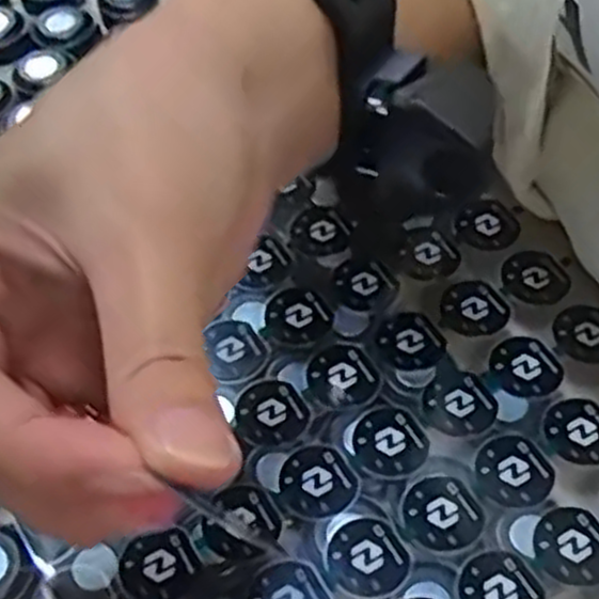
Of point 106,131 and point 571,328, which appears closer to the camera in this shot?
point 106,131

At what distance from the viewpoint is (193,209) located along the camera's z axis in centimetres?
16.3

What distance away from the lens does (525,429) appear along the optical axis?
0.868 ft

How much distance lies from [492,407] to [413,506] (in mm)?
44

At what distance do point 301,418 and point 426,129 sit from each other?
0.100 metres

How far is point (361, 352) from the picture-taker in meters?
0.284

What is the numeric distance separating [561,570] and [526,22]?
15.2cm

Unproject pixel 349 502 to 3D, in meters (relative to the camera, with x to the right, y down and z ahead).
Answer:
(0.016, 0.063, 0.251)

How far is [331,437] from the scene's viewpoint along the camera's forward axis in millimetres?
265

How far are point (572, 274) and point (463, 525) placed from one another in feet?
0.354

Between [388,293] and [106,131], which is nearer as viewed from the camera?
[106,131]

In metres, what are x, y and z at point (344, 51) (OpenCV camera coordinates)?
(0.012, -0.066, 0.236)

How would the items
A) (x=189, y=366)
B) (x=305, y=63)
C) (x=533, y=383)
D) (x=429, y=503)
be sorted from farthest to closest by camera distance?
(x=533, y=383)
(x=429, y=503)
(x=305, y=63)
(x=189, y=366)

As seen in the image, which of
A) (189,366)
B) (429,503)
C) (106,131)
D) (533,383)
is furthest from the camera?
(533,383)

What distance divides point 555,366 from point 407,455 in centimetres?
6.1

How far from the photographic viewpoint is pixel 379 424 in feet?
0.877

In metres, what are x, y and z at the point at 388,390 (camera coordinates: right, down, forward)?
(0.030, 0.031, 0.275)

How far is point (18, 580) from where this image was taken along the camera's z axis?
0.239m

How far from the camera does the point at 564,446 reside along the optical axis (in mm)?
260

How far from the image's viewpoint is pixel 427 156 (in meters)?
0.223

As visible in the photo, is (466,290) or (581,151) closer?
(581,151)

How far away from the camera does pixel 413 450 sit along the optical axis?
0.858ft

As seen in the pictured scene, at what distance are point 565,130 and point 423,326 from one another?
7.6 centimetres
